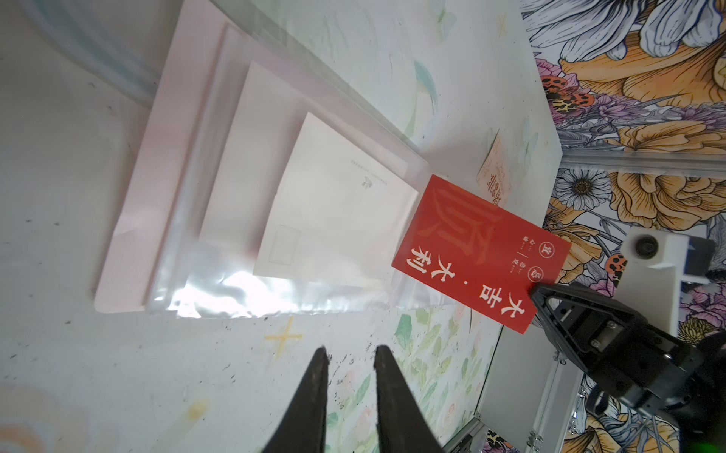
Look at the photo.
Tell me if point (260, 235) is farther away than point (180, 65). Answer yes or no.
Yes.
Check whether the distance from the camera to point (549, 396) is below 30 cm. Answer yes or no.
No.
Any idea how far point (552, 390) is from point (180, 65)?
78.8 cm.
